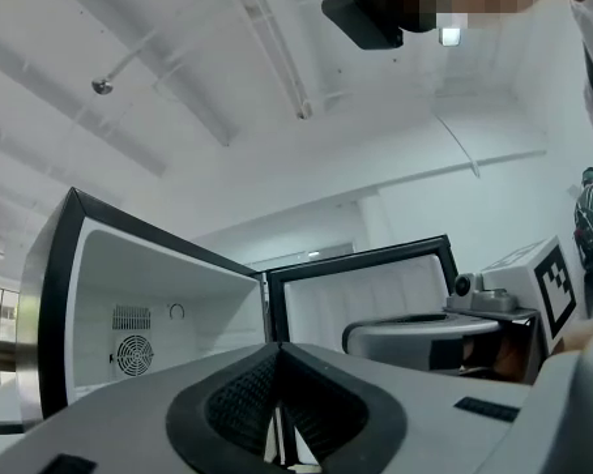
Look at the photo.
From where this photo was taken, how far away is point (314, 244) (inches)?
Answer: Point (314, 244) is at a depth of 135.6 in.
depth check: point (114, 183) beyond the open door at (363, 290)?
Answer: Yes.
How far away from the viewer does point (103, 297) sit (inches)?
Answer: From the viewpoint of this photo, point (103, 297) is 11.1 in away.
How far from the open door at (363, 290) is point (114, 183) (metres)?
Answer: Going straight from point (114, 183) to the open door at (363, 290) covers 4.686 m.
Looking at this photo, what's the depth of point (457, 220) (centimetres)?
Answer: The camera sees point (457, 220) at a depth of 202.3 cm.
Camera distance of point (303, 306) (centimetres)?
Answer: The range from the camera to point (303, 306) is 51.7 cm.
